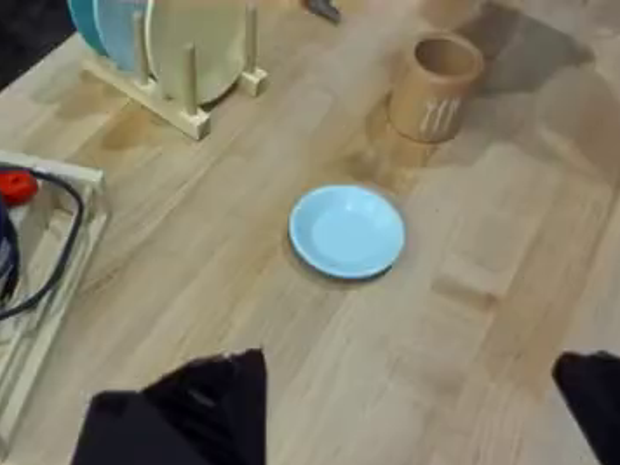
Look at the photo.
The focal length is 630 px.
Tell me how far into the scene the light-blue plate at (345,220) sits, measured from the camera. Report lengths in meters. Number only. 0.448
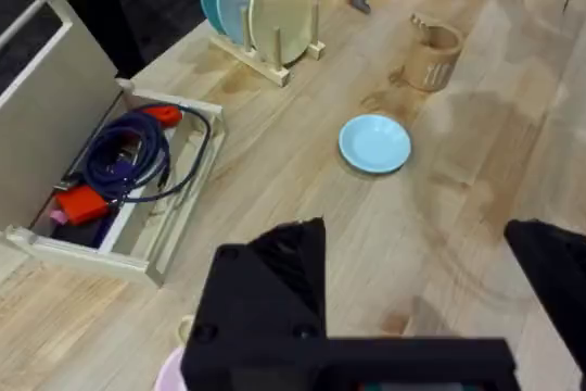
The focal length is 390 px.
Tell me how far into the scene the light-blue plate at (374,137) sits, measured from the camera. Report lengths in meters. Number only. 0.447
